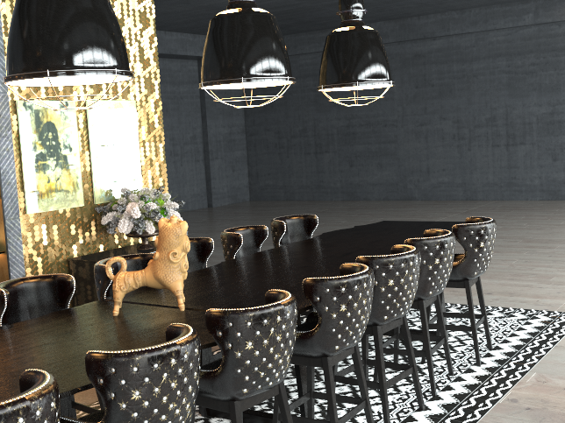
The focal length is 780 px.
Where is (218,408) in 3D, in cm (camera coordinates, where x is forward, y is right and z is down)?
(361, -30, 92)

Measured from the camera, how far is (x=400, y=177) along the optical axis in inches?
748

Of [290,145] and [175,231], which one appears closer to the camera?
[175,231]

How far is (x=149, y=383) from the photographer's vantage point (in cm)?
287

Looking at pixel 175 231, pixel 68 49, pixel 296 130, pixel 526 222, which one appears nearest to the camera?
pixel 68 49

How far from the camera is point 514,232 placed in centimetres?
1268

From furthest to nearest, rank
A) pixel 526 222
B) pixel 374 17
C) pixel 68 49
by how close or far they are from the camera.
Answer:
pixel 374 17, pixel 526 222, pixel 68 49

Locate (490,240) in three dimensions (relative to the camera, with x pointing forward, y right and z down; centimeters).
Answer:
(588, 157, 22)

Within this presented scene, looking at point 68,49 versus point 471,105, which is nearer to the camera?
point 68,49

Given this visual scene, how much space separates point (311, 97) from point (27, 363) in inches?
676

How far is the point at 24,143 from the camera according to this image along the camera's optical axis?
7.30 metres

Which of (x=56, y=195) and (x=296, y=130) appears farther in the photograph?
(x=296, y=130)

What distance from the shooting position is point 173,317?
4.11 metres

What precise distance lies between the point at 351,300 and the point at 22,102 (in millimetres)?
4518

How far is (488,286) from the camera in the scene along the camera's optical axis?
8711 mm

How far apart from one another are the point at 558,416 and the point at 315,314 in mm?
1683

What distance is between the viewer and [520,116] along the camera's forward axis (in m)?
17.2

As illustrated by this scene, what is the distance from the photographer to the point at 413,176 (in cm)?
1881

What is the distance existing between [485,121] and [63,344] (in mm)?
15316

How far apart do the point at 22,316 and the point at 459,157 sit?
14.8 m

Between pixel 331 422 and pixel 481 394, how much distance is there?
1.60 m

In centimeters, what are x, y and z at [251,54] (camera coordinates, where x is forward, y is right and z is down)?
(467, -19, -94)

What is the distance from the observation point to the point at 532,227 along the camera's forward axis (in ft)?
43.2
